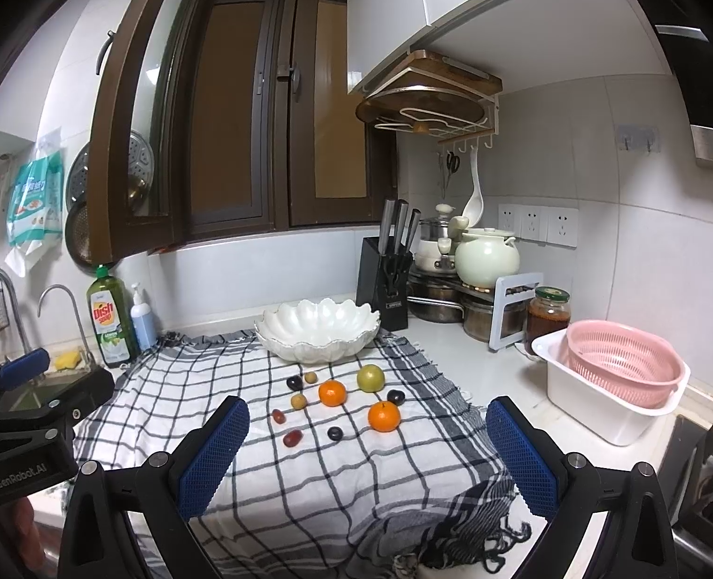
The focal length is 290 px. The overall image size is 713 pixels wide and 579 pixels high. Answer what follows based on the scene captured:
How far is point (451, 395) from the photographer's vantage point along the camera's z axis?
0.437 metres

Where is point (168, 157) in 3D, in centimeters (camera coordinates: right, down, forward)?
(-47.2, -33.9, 56.1)

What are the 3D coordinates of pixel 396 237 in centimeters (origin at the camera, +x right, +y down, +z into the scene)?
(9.1, -11.9, 65.1)

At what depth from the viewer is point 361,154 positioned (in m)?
0.877

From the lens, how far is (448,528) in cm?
19.6

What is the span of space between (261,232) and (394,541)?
0.804 metres

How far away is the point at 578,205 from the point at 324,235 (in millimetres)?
664

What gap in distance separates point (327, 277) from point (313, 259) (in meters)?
0.070

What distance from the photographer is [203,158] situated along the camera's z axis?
749mm

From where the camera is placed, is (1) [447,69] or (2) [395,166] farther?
(2) [395,166]

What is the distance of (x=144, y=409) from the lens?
1.299ft

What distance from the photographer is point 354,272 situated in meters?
0.865

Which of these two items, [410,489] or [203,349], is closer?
[410,489]

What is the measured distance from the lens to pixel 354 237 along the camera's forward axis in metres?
0.838

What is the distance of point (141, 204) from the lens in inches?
21.83

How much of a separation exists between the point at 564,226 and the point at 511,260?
0.567ft

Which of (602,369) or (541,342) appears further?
(541,342)
